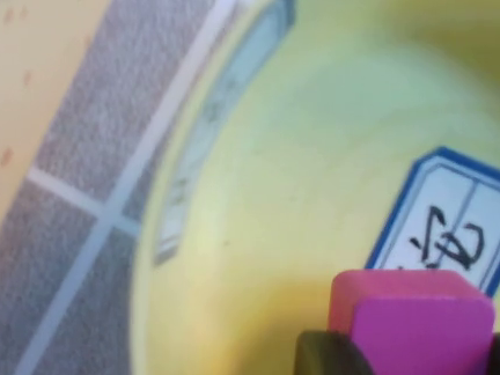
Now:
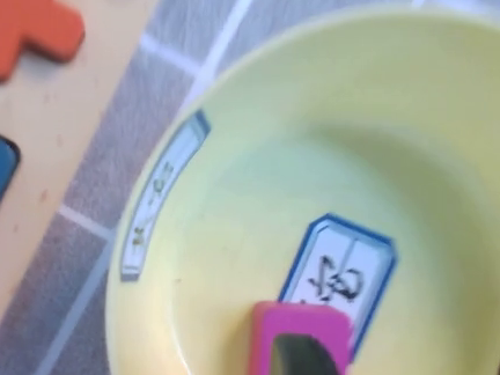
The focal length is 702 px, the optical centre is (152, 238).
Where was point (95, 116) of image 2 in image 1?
[79, 43]
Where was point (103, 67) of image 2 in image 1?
out of view
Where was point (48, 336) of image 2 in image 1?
[15, 348]
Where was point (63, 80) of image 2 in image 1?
out of view
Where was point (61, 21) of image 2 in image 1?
out of view
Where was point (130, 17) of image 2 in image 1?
out of view
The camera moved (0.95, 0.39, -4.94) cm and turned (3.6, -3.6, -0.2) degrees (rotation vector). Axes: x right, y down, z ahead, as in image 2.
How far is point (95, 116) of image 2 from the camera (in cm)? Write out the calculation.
Match in image 1: (79, 43)
Lens distortion: small
Corrected for the turn = (79, 43) rotated by (-3.6, 3.6, 0.2) degrees = (125, 90)
Disparity in x = 125 − 95 = 30 px
Pixels from centre = 125 − 152 = -27 px
Depth = (focal length × move right − pixels from centre × move ahead) / disparity = (702 × 0.95 − (-27) × (-4.94)) / 30 = (666.9 − 133.38) / 30 = 533.52 / 30 = 17.8 cm
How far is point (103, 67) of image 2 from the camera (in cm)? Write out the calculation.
Match in image 1: out of view, so can't triangulate
Estimated depth ≈ 18.1 cm
